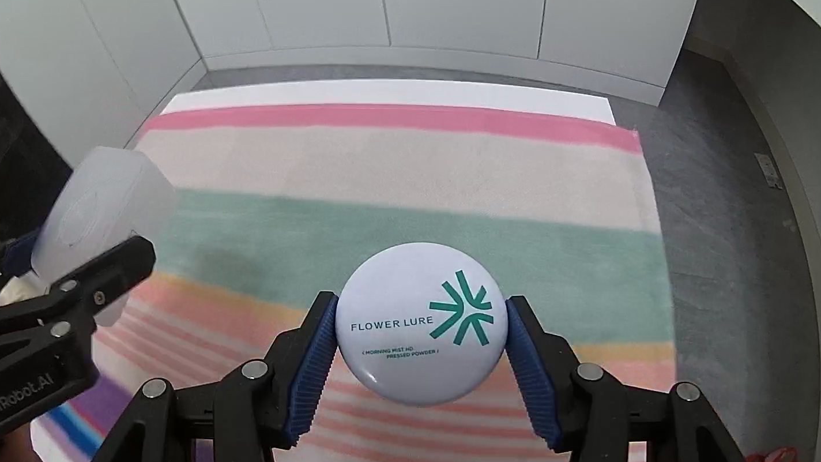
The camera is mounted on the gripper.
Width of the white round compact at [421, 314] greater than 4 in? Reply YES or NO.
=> NO
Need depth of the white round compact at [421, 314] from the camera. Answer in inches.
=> 4.2 in
